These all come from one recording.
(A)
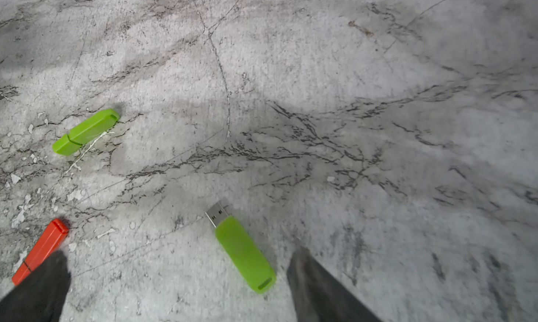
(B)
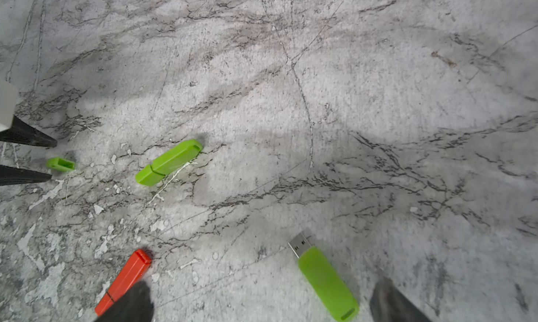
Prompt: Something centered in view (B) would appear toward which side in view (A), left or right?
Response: left

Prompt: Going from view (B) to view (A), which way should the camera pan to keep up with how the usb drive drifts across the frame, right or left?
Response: left

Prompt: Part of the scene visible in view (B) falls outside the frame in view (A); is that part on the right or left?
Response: left

